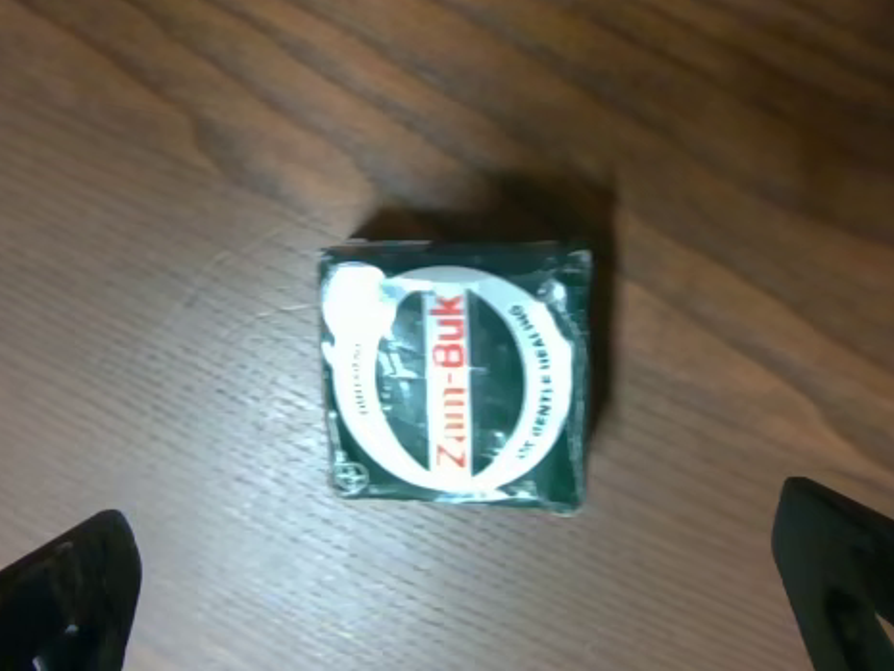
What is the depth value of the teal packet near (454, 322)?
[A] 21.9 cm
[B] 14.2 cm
[B] 14.2 cm
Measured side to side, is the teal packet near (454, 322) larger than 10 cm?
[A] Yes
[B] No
[B] No
